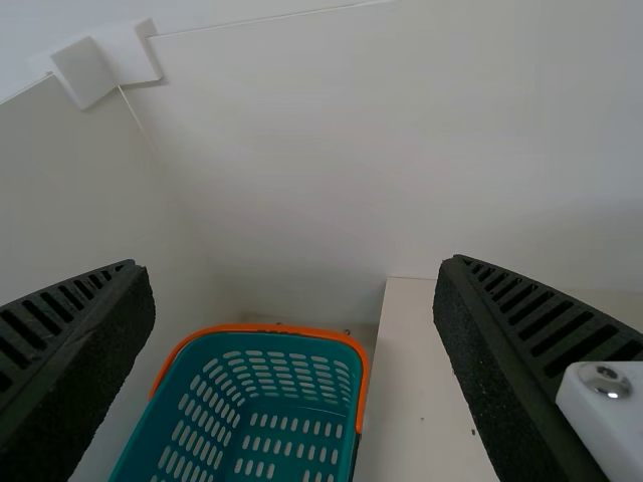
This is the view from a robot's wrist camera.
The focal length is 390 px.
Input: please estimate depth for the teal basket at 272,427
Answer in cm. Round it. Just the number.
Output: 66
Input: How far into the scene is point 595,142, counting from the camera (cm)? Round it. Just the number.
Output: 42
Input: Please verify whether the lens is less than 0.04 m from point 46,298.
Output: no
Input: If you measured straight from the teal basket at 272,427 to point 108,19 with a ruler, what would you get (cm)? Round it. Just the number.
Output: 64
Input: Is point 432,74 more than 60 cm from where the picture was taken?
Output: no
